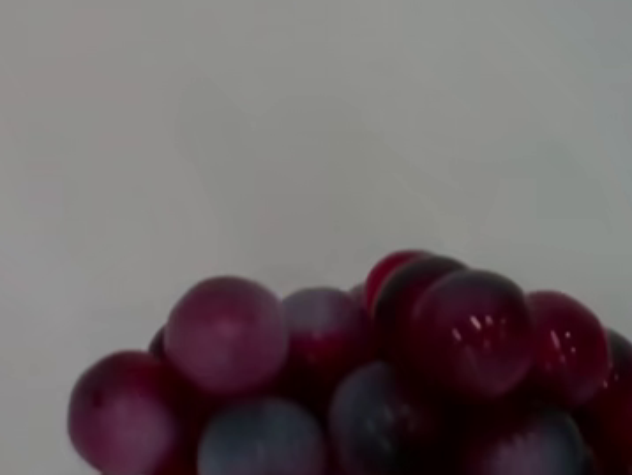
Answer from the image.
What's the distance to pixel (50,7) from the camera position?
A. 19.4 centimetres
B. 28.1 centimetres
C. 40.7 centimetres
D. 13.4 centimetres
B
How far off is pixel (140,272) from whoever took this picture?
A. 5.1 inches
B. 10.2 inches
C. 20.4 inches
B
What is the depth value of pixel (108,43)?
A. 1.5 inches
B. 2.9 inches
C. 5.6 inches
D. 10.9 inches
D
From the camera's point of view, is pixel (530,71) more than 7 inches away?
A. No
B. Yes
B
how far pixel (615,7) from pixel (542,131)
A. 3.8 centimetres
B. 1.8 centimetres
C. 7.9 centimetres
A
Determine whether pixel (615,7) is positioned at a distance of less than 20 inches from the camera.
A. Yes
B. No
A
